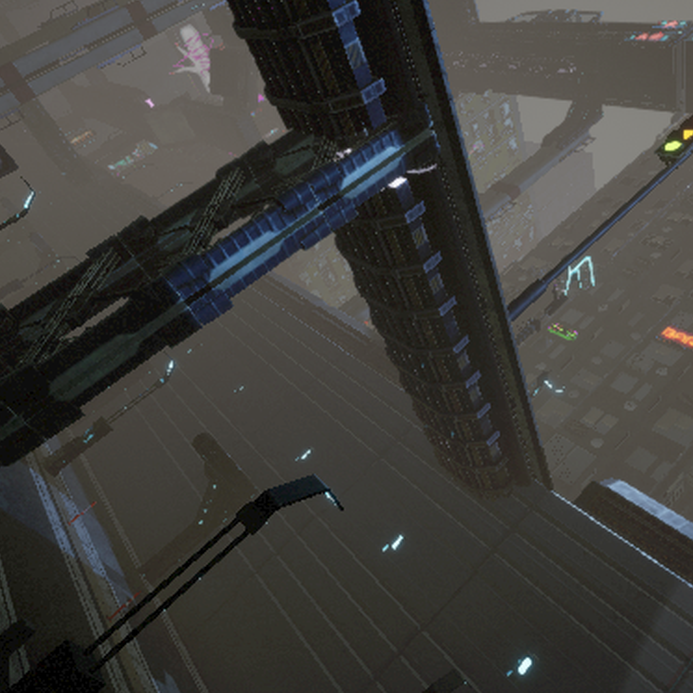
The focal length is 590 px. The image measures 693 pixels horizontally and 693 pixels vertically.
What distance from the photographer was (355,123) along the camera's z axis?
11.3m

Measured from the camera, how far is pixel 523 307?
15427 mm

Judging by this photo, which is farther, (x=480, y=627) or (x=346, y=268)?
(x=346, y=268)

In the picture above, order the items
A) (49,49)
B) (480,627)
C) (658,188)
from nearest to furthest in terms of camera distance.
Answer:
1. (480,627)
2. (49,49)
3. (658,188)

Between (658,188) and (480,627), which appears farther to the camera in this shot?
(658,188)

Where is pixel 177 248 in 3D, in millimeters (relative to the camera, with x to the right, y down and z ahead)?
(-3417, -2041, 12749)

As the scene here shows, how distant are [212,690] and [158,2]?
4144cm

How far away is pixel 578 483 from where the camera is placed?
29.6m

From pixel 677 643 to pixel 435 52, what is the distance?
15.4 meters

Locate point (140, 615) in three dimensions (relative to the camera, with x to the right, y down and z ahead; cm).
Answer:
(-619, 825, 1907)

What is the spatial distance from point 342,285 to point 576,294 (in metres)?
38.7

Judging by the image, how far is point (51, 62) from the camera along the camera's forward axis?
130ft

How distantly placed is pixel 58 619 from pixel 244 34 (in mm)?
13052

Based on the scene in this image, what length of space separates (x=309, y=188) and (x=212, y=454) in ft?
45.0

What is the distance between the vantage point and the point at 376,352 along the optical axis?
2798cm

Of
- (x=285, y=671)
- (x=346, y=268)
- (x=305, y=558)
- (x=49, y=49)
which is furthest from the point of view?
(x=346, y=268)

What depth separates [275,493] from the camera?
7.54m

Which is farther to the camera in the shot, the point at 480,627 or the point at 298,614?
the point at 298,614

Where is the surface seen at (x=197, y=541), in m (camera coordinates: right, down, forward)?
(-5.46, 7.34, 23.20)

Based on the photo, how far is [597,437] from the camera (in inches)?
1213

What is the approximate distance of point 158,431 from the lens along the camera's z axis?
95.5 ft

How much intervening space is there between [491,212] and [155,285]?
111 feet

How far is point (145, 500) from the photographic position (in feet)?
86.8
